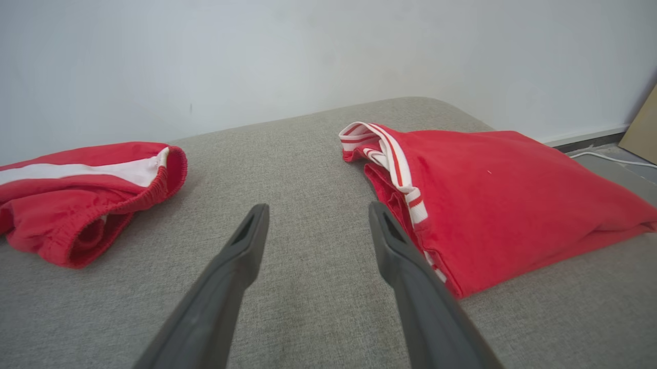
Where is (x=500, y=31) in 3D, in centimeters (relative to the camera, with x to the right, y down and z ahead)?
(34.0, -34.6, 48.3)

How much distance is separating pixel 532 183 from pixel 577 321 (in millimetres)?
90

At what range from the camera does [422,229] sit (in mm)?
143

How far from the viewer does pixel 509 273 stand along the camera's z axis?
5.55 inches

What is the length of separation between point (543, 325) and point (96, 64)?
0.66 metres

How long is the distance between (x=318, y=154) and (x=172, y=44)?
1.201ft

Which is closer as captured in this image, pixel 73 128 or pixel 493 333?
pixel 493 333

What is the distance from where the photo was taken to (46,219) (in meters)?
0.16

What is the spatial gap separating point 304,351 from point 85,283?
6.44 inches

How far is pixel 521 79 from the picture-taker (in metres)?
0.55

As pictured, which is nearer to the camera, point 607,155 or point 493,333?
point 493,333

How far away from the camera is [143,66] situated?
1.404 feet

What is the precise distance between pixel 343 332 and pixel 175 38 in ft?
1.70

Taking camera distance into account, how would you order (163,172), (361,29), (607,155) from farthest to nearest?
(607,155), (361,29), (163,172)

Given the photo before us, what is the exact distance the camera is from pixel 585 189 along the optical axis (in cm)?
17.3

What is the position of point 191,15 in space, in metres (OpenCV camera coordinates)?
(-0.222, -0.309, 0.397)

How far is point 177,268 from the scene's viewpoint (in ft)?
0.57

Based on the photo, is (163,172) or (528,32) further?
(528,32)

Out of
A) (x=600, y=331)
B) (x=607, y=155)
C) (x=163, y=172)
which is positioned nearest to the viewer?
(x=600, y=331)

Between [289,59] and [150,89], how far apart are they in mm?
259

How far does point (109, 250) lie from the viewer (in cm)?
18.9

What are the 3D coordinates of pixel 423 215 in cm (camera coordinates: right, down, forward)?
(5.3, 0.6, 14.2)

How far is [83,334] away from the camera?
14.6cm
